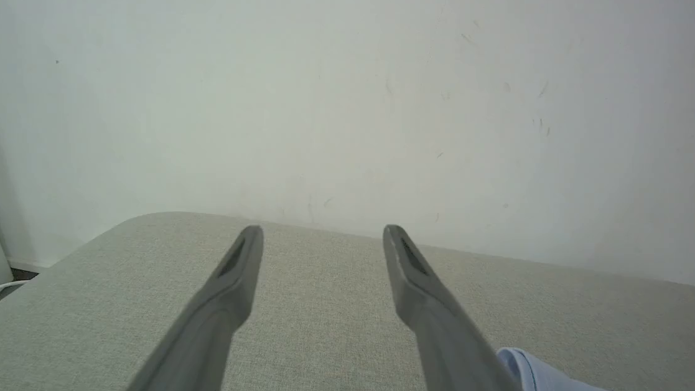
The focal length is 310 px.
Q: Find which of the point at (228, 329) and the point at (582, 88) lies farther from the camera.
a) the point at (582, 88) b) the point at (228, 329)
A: a
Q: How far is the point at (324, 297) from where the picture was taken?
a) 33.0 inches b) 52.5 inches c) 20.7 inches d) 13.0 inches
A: d
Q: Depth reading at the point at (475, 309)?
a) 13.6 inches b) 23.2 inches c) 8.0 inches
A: a
